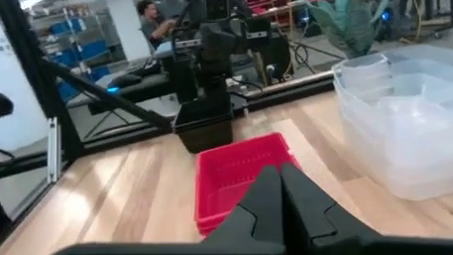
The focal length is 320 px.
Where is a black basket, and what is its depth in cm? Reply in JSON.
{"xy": [195, 128], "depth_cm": 59.7}
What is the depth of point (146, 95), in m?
1.20
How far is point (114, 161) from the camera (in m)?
0.69
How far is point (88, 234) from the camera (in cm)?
45.0
